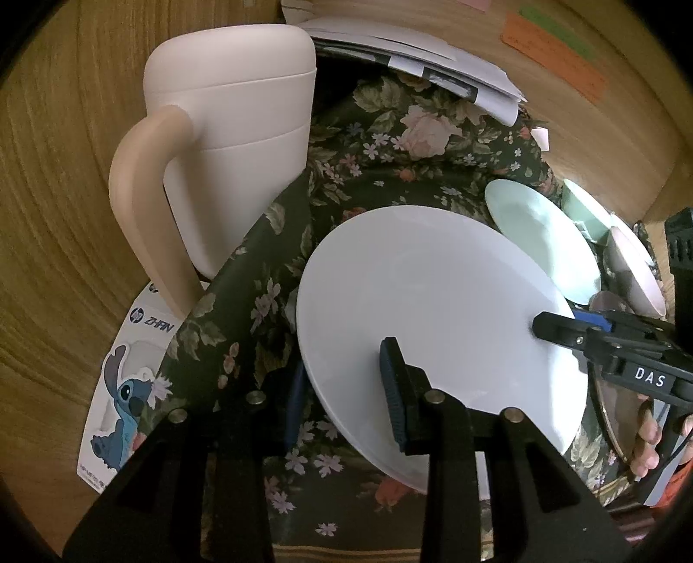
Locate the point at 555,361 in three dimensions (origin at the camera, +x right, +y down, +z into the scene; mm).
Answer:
(143, 57, 135)

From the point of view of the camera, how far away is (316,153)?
21.8 cm

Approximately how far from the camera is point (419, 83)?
17.6cm

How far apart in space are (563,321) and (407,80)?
0.722 feet

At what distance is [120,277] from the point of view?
103 millimetres

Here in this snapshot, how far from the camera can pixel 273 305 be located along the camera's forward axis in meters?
0.128

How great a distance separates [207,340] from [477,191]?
304mm

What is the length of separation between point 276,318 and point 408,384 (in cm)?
7.5

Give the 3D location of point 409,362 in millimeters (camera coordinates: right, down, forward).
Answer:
(32, 42, 129)

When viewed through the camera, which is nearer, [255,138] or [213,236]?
[255,138]

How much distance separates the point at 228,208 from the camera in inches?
4.23

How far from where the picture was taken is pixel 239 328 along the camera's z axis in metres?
0.097

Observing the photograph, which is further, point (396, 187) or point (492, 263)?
point (396, 187)

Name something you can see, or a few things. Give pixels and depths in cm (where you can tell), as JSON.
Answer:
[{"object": "cartoon sticker card", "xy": [121, 399]}, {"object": "tall cream jug", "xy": [234, 143], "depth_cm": 8.6}]

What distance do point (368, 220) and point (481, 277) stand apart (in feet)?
0.300

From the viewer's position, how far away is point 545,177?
0.903 feet

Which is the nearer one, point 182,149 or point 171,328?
point 182,149

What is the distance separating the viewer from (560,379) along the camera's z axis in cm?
12.7
